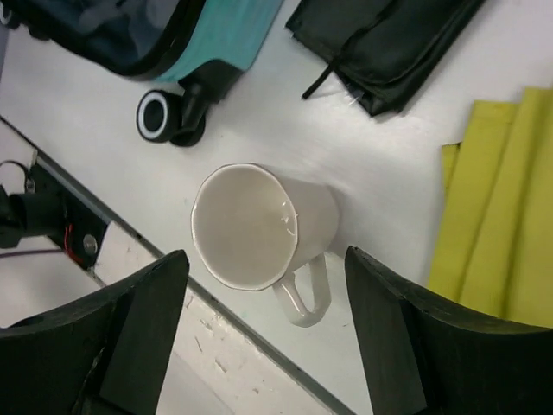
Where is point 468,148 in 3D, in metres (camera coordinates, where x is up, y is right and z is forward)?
(0.043, 0.131, 0.234)

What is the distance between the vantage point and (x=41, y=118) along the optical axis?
49.8 cm

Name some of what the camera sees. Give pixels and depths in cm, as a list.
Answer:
- mug (251, 225): 25.4 cm

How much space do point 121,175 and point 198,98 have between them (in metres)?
0.166

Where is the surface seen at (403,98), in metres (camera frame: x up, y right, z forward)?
(0.085, 0.095, 0.258)

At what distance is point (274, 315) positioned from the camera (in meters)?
0.337

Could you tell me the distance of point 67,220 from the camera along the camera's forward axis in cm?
48.1

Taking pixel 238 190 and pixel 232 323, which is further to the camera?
pixel 232 323

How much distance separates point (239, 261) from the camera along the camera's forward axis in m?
0.237

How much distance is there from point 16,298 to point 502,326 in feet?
2.330

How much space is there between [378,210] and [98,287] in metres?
0.392

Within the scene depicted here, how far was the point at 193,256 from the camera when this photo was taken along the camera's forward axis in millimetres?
380

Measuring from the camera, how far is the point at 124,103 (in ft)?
1.357

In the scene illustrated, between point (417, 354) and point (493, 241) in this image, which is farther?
point (493, 241)

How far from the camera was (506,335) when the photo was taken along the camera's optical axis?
4.4cm

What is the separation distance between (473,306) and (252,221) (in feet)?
0.549

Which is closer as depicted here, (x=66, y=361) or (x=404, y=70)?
(x=66, y=361)

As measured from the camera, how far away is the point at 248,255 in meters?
0.242
